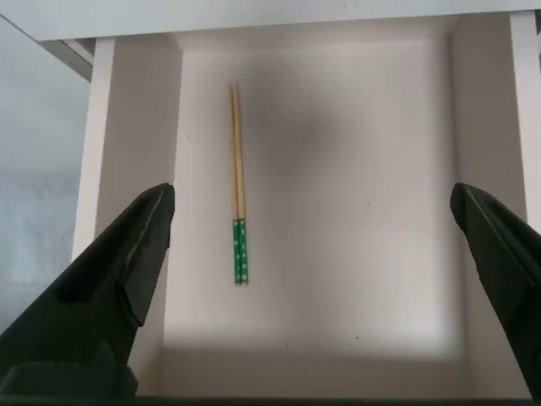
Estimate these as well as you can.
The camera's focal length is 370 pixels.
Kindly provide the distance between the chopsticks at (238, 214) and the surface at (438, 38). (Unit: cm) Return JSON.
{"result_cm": 30.3}
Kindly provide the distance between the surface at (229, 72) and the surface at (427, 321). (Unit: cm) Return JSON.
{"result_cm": 36.6}
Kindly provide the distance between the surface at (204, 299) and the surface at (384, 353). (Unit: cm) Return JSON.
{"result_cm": 21.0}
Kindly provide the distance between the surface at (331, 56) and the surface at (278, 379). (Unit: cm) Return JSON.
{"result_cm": 37.1}
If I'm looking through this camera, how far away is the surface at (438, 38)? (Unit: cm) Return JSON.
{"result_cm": 40.2}
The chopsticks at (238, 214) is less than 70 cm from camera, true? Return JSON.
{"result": true}
